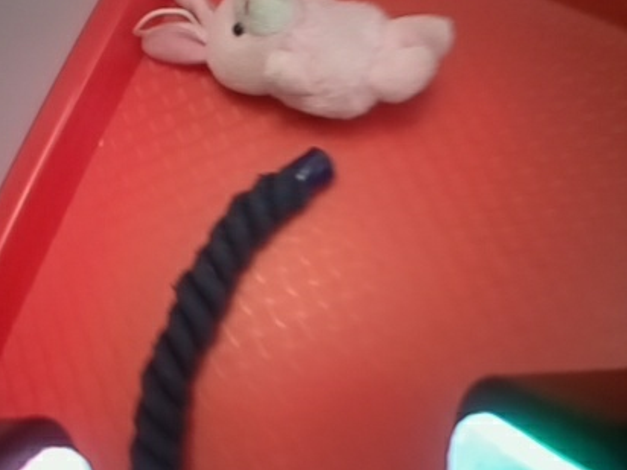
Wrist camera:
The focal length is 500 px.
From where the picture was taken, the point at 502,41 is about 8.0 in away.
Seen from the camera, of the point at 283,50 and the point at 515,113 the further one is the point at 515,113.
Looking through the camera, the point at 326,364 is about 6.7 in away.
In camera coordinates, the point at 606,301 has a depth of 7.1 in.
